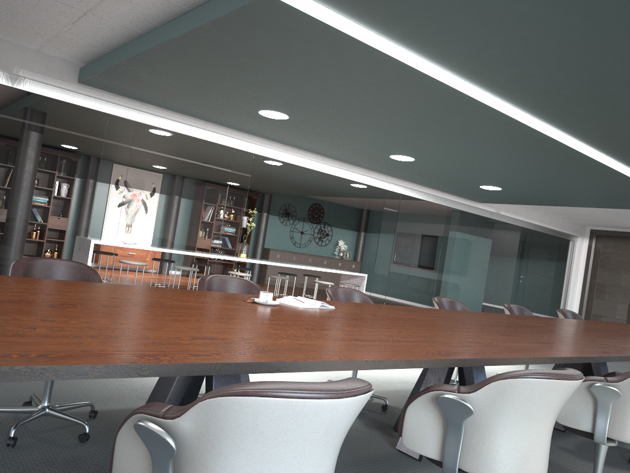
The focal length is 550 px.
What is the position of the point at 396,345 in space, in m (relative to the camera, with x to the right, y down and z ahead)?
(0.30, 0.40, 2.02)

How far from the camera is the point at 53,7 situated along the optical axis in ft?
10.7

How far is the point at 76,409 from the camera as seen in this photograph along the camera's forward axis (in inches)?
111

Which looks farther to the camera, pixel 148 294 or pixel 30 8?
pixel 30 8

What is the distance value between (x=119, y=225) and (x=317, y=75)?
98.8 inches

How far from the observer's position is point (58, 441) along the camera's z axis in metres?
2.40

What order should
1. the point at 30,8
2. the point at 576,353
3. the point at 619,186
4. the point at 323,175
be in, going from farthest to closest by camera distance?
1. the point at 323,175
2. the point at 619,186
3. the point at 30,8
4. the point at 576,353

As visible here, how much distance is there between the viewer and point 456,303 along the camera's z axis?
474 centimetres

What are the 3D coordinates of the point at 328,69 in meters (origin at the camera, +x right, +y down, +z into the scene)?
(0.08, -0.95, 3.13)

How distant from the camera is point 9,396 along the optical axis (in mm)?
2848

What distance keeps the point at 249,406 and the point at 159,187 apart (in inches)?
171

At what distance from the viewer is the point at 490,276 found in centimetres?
857

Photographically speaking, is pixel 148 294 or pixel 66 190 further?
pixel 66 190

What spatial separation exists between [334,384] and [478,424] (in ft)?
2.73

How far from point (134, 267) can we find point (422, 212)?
4000 millimetres

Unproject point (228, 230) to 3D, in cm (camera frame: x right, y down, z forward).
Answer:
(-88, -7, 556)

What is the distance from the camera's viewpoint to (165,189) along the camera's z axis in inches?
200

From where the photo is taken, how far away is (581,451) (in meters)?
3.46

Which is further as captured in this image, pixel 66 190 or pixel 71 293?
pixel 66 190

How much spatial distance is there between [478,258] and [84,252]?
5.77 m

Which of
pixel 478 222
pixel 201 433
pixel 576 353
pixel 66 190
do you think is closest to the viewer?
pixel 201 433

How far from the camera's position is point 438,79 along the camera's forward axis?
295 cm

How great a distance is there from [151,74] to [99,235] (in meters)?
1.62
